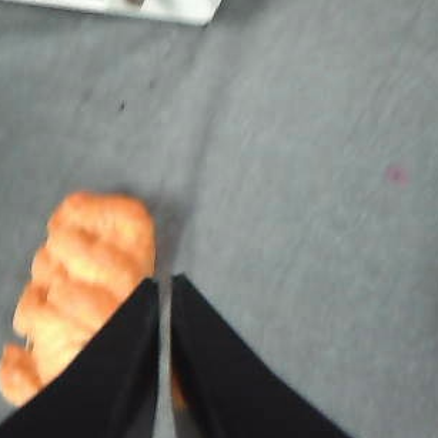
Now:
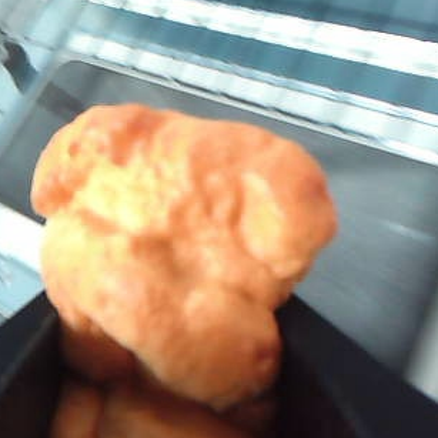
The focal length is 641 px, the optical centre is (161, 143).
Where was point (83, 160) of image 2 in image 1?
moved
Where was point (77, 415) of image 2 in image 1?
moved
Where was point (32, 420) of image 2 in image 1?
on the gripper
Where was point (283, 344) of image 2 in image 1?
on the gripper
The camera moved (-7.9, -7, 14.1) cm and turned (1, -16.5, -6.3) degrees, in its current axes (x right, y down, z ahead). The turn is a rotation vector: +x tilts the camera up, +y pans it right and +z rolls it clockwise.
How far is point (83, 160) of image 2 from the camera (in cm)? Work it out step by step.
Match in image 1: it moved, so can't triangulate
Estimated depth: about 9.9 cm
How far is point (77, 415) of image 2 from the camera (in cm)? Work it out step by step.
Match in image 1: it moved, so can't triangulate
Estimated depth: about 9.4 cm
